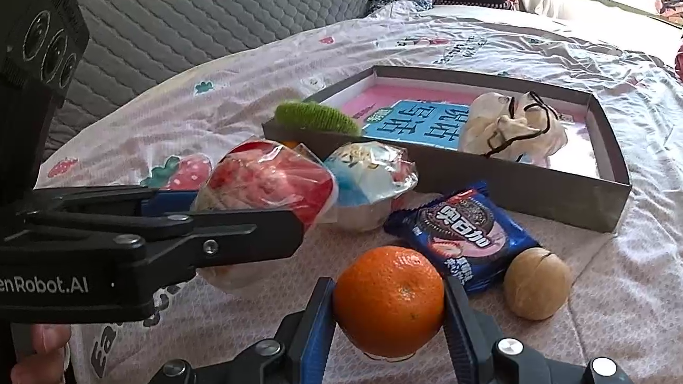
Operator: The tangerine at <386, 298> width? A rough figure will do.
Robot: 0.04m
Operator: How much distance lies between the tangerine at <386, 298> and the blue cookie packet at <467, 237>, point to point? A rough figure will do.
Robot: 0.07m
